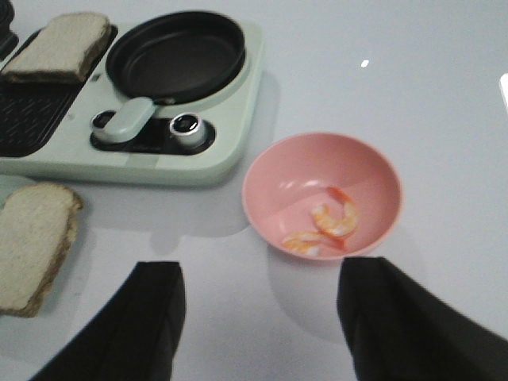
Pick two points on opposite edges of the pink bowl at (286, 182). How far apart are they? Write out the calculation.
Physical size ≈ 13.0 cm
Edge pixels: (242, 196), (402, 196)
Size in pixels = 402 - 242 = 160 px
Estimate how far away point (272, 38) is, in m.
0.571
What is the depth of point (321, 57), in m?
0.529
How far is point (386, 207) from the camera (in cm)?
32.8
